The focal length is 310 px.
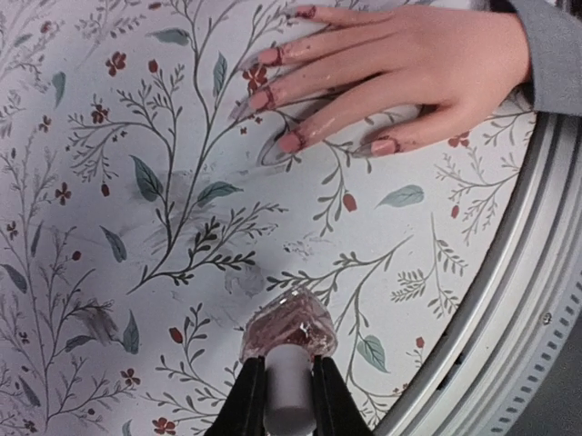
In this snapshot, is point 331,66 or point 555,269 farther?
point 555,269

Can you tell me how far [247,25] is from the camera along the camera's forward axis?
0.550 feet

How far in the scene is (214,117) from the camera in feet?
0.556

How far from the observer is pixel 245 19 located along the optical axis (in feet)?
0.549

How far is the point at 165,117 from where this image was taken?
0.553ft

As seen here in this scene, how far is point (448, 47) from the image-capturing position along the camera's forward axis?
140 mm

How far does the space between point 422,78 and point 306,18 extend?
77 mm

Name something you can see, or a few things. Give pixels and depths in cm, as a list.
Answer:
- white cap (289, 389): 7.5 cm

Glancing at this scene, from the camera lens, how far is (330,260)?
0.174 m

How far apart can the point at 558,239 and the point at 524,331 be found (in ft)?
0.251

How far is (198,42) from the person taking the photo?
0.548ft

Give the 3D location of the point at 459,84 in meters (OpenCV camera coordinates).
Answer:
(0.096, -0.073, 0.145)

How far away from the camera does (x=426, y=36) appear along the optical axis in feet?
0.461

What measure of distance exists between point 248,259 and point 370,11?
0.168m

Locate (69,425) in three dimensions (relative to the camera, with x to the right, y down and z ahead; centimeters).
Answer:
(-18.6, 18.1, 17.5)

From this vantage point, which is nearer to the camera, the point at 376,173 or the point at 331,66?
the point at 331,66

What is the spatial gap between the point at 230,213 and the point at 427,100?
12.7cm
